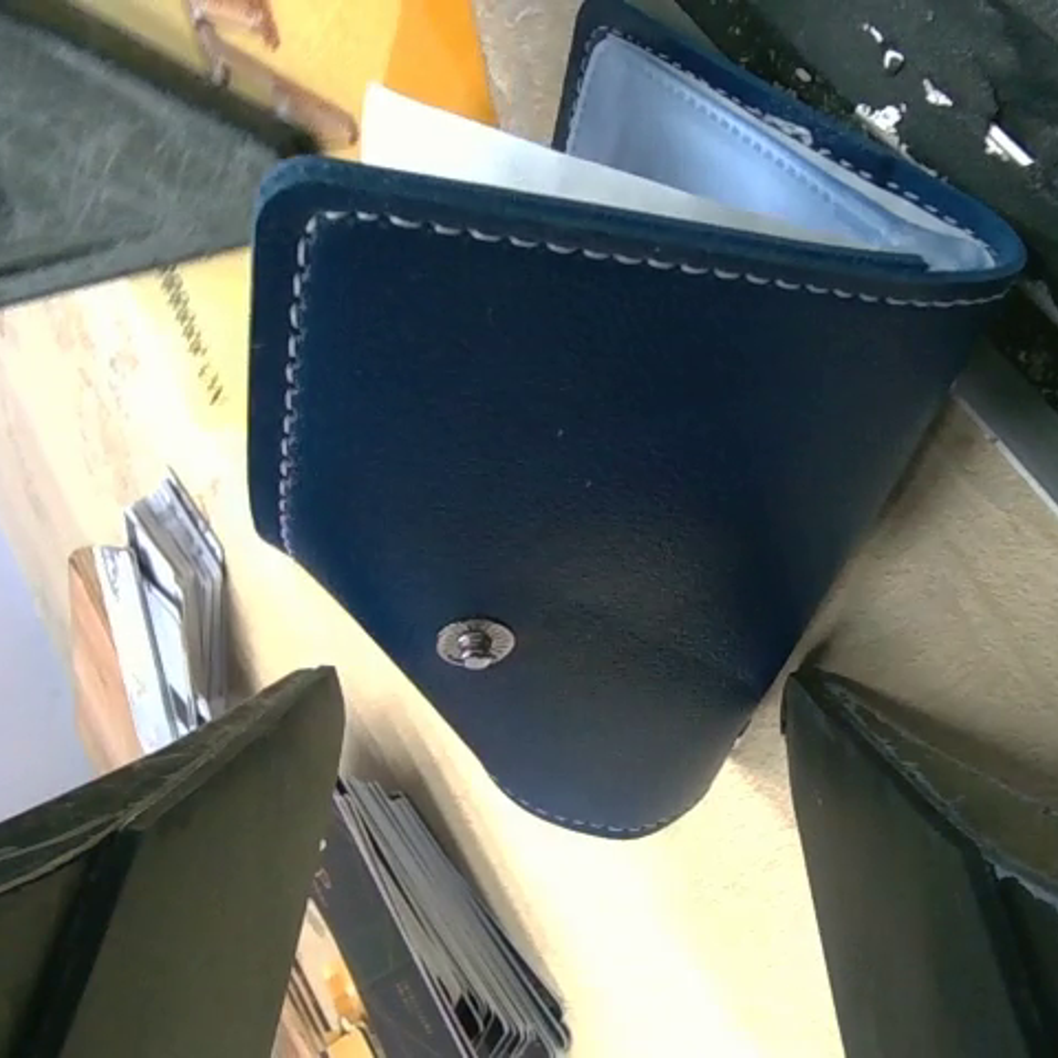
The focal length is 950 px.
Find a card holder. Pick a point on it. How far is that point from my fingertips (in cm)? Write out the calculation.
Where the fingertips would meet: at (558, 693), depth: about 14.8 cm
Card holder: at (605, 380), depth: about 8.8 cm
Ahead = object depth - fingertip depth = 8.8 - 14.8 = -6.0 cm
Right of the fingertips: about 0.8 cm
Down from the fingertips: about -3.9 cm
Distance = sqrt(ahead^2 + right^2 + down^2) = sqrt((-6.0)^2 + 0.8^2 + (-3.9)^2) = 7.2 cm
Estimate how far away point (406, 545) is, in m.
0.099
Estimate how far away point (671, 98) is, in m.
0.120
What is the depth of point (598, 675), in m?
0.120
